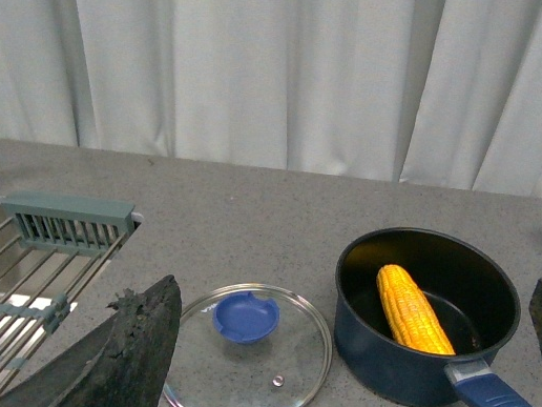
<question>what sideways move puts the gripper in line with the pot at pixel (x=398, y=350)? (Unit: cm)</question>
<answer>right: 5.8 cm</answer>
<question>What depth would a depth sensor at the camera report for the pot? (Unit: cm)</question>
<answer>around 33.3 cm</answer>
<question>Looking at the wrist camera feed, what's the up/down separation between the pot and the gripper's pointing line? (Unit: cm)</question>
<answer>down: 19.3 cm</answer>
